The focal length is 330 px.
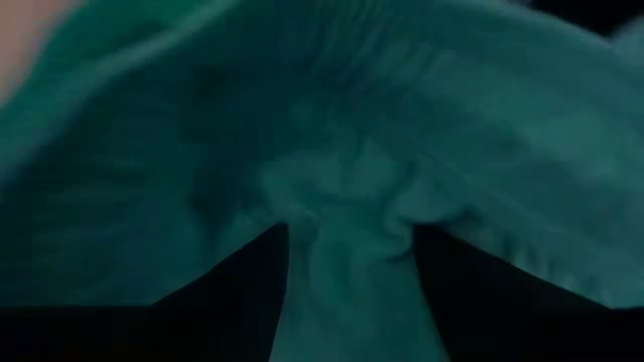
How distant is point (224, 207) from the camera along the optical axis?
0.467ft

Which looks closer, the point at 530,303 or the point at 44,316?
the point at 44,316

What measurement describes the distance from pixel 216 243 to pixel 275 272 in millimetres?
67

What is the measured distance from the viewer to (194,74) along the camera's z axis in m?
0.129

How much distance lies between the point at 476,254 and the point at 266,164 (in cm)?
8.9

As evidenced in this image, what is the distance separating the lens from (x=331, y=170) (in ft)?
0.433

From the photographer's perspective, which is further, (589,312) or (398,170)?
(398,170)

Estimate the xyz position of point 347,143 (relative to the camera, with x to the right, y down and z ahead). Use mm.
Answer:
(9, -17, 132)

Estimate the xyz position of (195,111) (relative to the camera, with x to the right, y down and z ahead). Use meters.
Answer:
(-0.053, -0.030, 0.134)

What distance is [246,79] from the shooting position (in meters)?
0.131

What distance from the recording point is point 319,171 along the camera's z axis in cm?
13.3

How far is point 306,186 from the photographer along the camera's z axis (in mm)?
134

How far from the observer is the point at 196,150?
0.454ft

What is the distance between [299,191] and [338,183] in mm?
17

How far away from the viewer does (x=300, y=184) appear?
0.135 m

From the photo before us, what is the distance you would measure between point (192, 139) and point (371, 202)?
0.079 m

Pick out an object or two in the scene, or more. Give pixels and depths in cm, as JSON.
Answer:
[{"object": "cloth", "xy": [346, 217], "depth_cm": 12.9}]
